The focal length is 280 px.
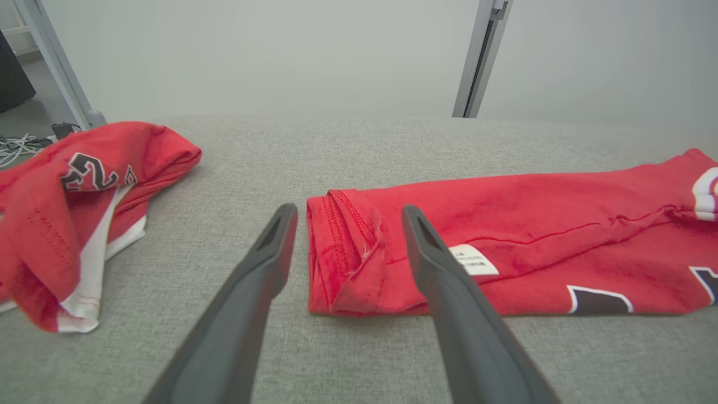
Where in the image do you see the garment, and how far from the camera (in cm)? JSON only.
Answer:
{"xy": [533, 224], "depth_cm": 18.6}

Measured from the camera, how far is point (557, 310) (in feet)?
0.503

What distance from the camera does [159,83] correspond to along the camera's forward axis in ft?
2.303

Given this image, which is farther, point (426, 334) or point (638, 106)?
point (638, 106)

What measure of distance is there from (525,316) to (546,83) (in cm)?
69.8

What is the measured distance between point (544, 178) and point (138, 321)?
0.289 meters

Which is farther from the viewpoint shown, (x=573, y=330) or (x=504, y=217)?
(x=504, y=217)

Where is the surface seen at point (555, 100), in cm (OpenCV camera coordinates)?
(48.9, -23.4, 67.5)

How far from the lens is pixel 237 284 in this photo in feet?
0.226

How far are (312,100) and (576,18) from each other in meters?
0.618

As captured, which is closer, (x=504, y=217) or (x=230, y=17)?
(x=504, y=217)

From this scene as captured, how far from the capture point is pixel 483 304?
2.58 inches

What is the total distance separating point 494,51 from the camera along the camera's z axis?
622 millimetres

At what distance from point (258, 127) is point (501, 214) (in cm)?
30.2

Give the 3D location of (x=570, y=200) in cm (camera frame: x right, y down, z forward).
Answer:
(15.7, 0.5, 20.1)

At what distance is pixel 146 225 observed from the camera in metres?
0.208

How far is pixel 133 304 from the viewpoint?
15.8cm

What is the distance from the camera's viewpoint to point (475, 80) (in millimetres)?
672
